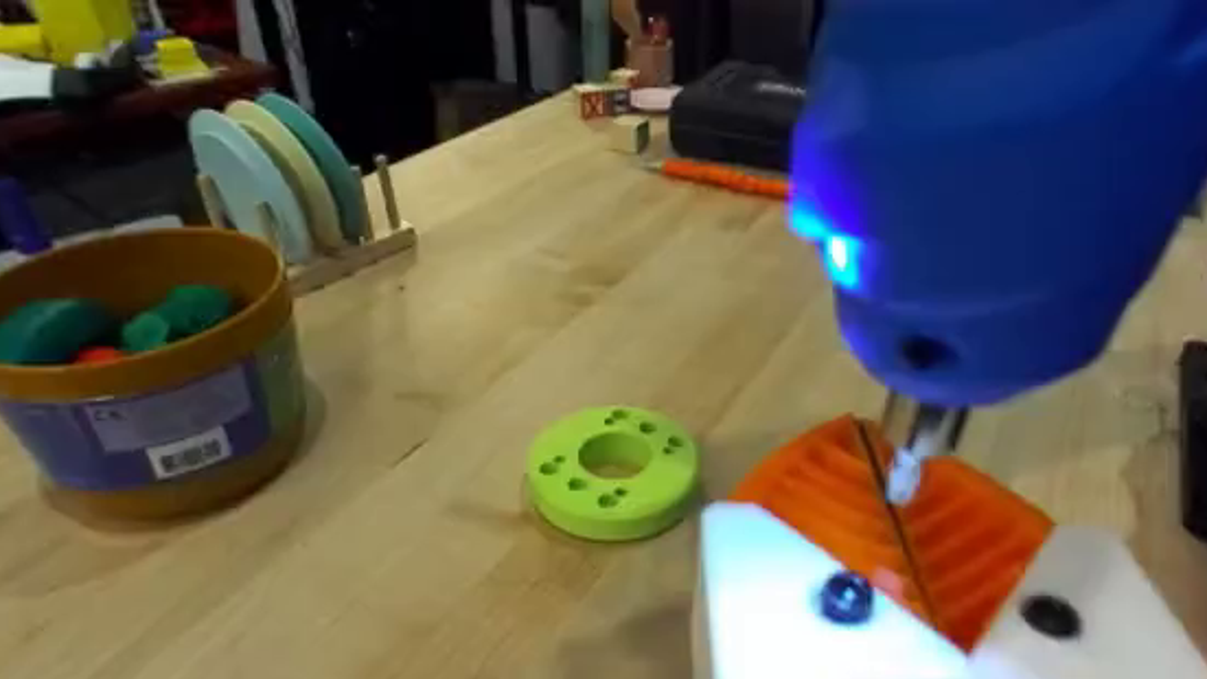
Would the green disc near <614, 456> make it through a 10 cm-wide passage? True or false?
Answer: true
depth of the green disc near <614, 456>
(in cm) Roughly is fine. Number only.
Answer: 43
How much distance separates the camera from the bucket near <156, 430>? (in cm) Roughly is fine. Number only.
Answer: 36
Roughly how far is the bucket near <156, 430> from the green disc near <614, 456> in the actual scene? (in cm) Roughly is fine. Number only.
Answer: 21
